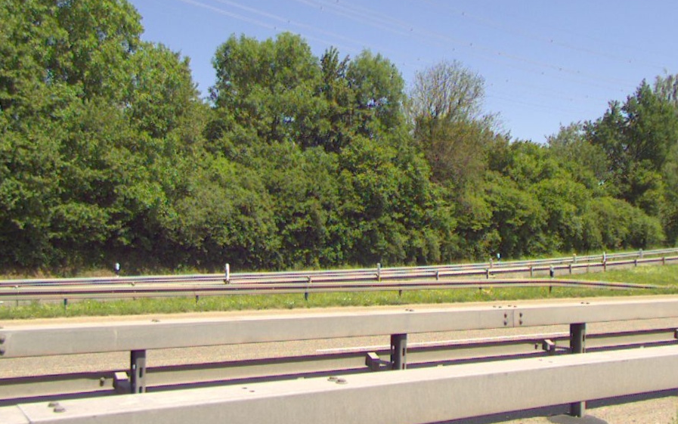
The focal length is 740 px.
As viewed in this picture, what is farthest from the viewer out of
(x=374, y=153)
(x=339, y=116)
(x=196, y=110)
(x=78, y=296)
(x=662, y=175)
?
(x=662, y=175)

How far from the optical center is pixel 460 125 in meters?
54.8

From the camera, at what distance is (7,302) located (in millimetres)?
20673

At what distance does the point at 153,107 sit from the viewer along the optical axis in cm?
4146

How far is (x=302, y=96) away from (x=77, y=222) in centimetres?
1741

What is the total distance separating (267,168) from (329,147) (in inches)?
213

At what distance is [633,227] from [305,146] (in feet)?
128

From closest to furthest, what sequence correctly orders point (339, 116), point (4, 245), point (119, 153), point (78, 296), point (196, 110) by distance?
point (78, 296) → point (4, 245) → point (119, 153) → point (196, 110) → point (339, 116)

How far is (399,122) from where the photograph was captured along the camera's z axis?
51055mm

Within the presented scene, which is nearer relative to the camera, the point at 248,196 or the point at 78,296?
the point at 78,296

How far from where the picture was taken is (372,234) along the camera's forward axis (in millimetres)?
48243

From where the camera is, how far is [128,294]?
81.0ft

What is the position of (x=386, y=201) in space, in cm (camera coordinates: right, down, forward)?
(308, -65, 4923)

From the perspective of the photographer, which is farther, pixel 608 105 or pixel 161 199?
pixel 608 105

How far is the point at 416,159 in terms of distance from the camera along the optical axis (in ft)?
165

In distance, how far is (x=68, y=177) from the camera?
34295mm

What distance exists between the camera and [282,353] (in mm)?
10555

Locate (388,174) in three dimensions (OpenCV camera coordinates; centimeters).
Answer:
(314, -231, 4903)

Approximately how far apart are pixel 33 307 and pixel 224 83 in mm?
30736

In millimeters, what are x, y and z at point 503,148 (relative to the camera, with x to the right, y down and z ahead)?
(13218, -4885, 61356)

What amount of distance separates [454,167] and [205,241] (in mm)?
23194

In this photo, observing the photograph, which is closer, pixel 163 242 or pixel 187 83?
pixel 163 242

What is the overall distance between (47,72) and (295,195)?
1519 centimetres
